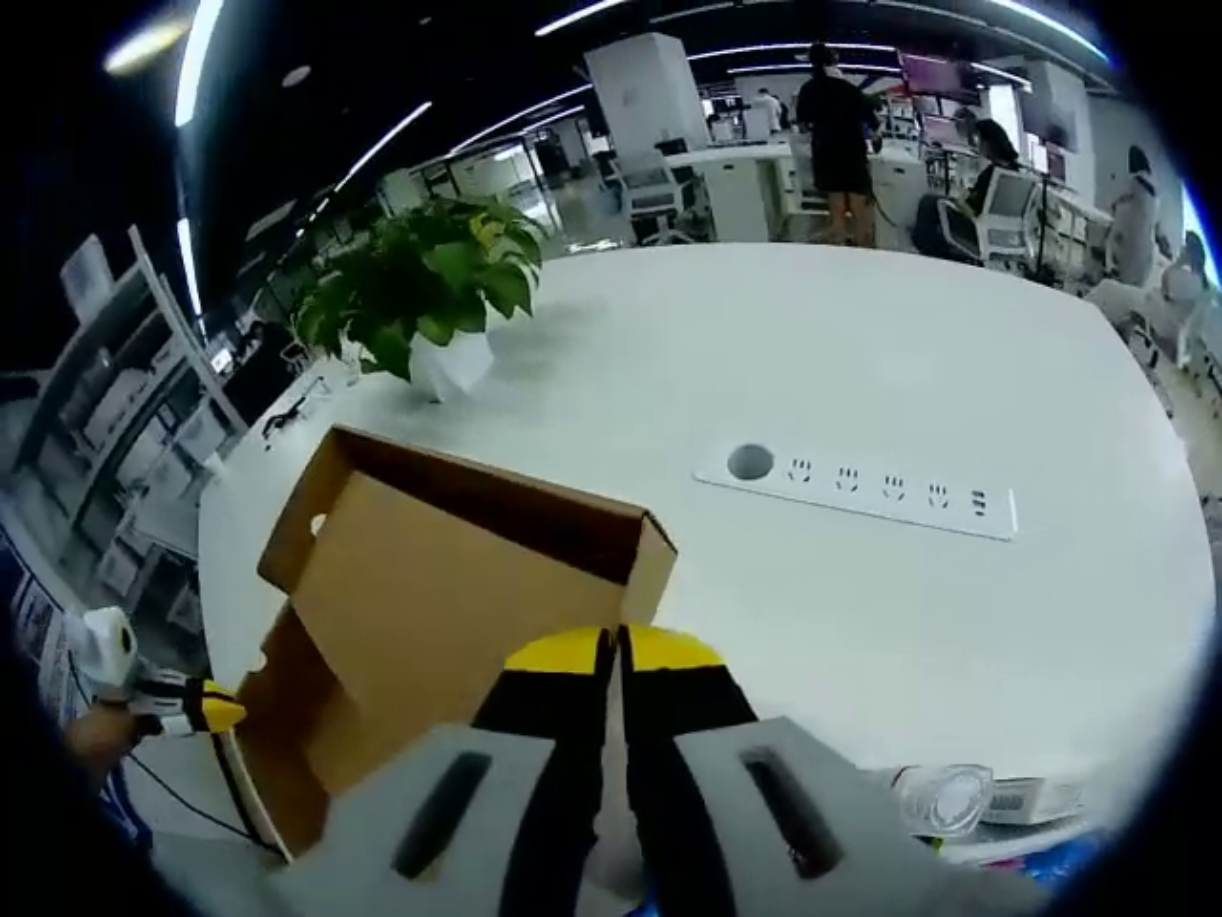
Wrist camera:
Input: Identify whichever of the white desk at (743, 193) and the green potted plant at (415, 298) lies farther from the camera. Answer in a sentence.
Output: In terms of distance to the camera, between the white desk at (743, 193) and the green potted plant at (415, 298) the larger belongs to the white desk.
